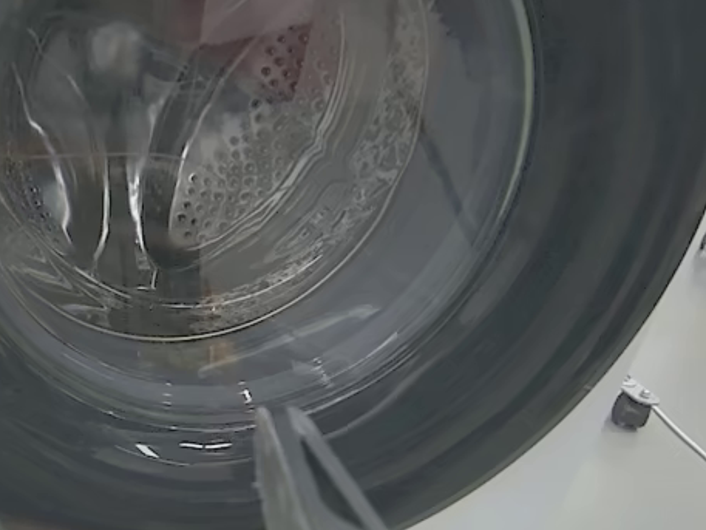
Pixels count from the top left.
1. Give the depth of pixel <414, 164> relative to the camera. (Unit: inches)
I'd say 18.6 in.
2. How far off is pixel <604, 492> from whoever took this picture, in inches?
Roughly 47.3 in from the viewpoint.
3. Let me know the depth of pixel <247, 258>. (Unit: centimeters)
46.7 cm or so.
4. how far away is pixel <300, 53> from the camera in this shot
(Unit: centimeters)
The camera is 42.3 cm from pixel <300, 53>.
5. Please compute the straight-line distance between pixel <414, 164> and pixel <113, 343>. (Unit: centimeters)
About 19.8 cm.
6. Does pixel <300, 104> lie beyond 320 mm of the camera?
yes
